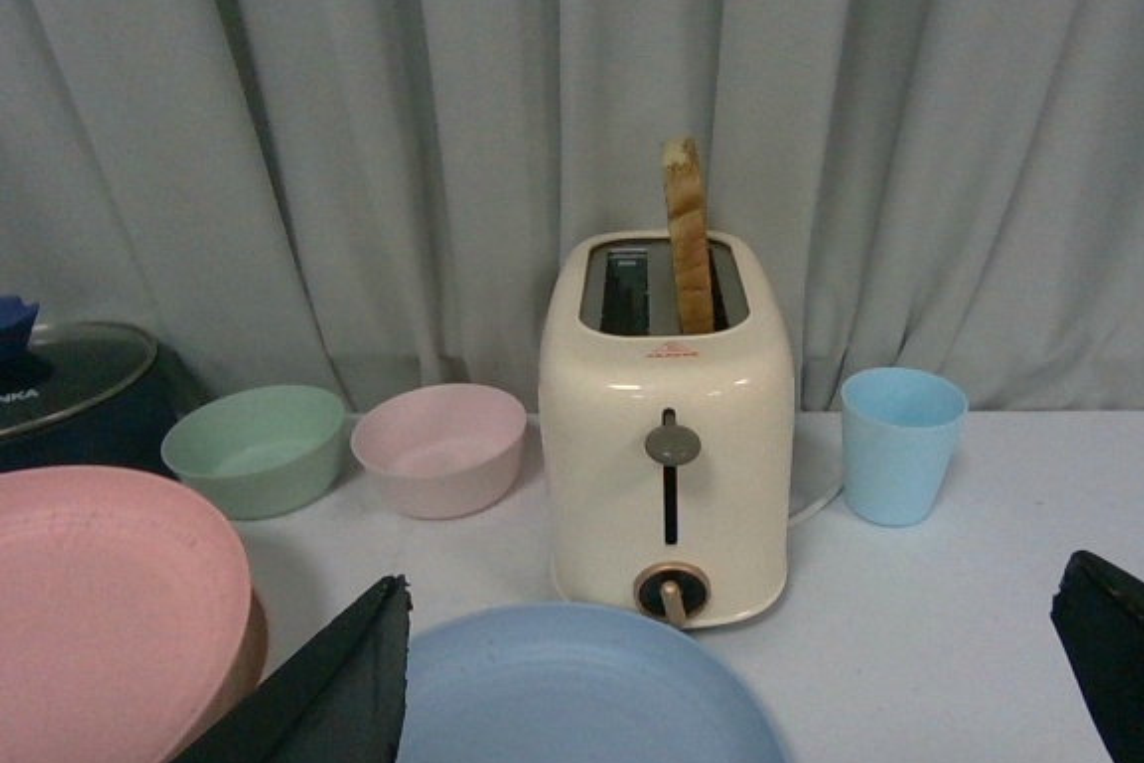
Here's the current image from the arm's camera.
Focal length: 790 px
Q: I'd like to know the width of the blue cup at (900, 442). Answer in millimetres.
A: 67 millimetres
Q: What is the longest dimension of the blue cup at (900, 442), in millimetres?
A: 103 millimetres
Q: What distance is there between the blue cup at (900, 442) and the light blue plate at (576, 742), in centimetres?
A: 25.1 centimetres
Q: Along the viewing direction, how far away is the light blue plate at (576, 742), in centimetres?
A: 37.0 centimetres
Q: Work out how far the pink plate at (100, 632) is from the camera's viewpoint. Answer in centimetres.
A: 43.2 centimetres
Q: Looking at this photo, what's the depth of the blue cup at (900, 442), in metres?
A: 0.470 metres
